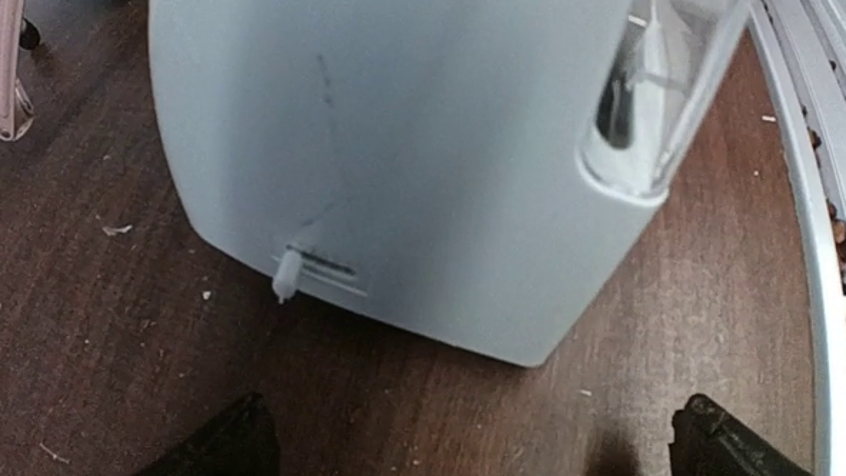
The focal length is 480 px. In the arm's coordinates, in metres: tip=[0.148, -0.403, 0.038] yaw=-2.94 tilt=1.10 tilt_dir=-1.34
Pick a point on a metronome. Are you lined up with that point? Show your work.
Metronome: pixel (416, 66)
Where the gripper would land if lowered vertically: (480, 444)
Offset right in the image ≈ -0.002 m
Offset up in the image ≈ 0.029 m
Image right, in the arm's axes = (cos(yaw), sin(yaw)) = (cos(-2.94), sin(-2.94)) = (-0.980, -0.200)
Image up, in the arm's axes = (-sin(yaw), cos(yaw)) = (0.200, -0.980)
Move = offset right × image right + offset up × image up = -0.002 × (-0.980, -0.200) + 0.029 × (0.200, -0.980) = (0.008, -0.028) m
Goal = tip + move = (0.148, -0.403) + (0.008, -0.028) = (0.156, -0.431) m
Length of the move = √(0.008² + (-0.028)²) = 0.029 m
Lined up (within 0.02 m)? 0.029 ≥ 0.02, so no
